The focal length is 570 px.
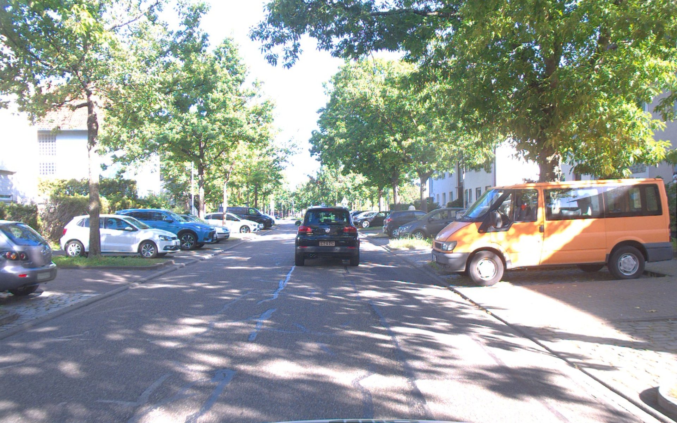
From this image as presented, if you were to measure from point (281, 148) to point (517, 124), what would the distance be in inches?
1832

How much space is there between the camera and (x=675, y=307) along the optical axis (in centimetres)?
824

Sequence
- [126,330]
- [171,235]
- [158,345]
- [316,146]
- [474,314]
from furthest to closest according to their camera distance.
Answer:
[316,146] > [171,235] > [474,314] > [126,330] > [158,345]

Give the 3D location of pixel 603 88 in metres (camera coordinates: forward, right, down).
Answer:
(12.41, 5.65, -2.49)

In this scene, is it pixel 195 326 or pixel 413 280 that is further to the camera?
pixel 413 280

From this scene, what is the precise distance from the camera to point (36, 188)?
2698cm

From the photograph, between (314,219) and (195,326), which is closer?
(195,326)

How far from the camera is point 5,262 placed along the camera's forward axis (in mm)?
9738

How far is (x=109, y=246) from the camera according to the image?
63.7ft

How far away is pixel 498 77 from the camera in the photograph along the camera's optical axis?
49.4 feet

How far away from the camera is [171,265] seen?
17.1 m

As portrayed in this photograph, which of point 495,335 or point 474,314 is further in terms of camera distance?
point 474,314

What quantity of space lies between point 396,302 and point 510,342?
3.09 metres

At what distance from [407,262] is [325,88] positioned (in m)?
27.4

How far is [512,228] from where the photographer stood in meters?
11.7

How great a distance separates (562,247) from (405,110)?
66.8 feet

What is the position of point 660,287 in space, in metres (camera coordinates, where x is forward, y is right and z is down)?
(10.06, 5.60, 1.34)

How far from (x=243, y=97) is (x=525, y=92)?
19.9 meters

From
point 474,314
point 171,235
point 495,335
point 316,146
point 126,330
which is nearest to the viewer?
point 495,335

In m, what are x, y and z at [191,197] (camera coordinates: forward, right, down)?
(58.90, -15.82, -1.00)

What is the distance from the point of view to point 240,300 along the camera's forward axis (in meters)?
9.95

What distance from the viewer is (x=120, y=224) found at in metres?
20.8

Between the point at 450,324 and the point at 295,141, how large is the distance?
56717mm
